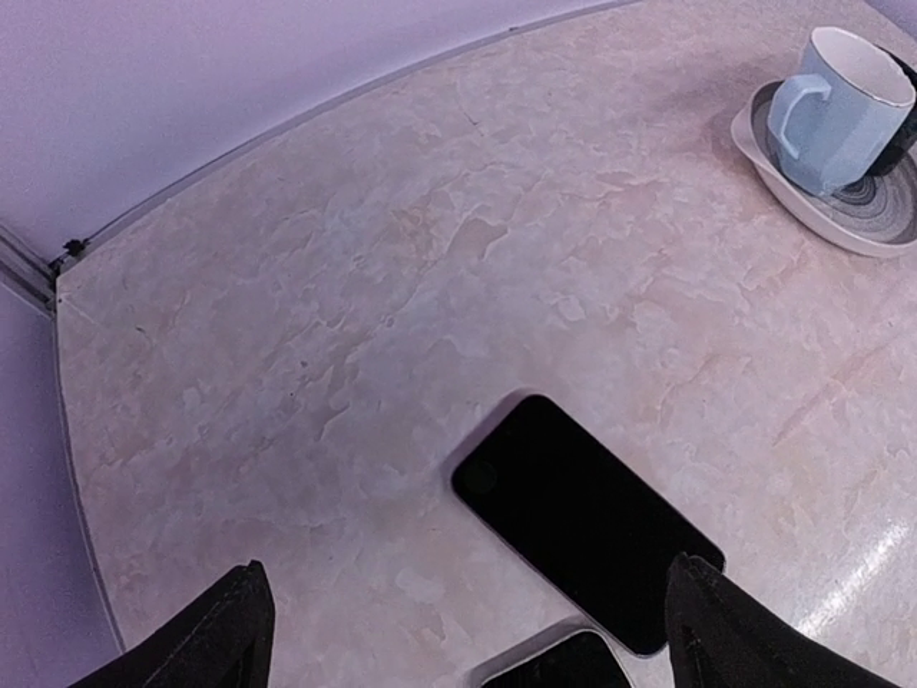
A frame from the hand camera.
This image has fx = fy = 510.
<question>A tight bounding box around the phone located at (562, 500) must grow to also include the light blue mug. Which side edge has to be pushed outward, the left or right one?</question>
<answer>right</answer>
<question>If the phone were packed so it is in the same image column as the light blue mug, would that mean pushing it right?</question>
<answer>yes</answer>
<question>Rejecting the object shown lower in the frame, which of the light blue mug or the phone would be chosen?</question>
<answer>the light blue mug</answer>
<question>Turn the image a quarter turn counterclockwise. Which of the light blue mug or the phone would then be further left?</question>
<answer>the light blue mug</answer>
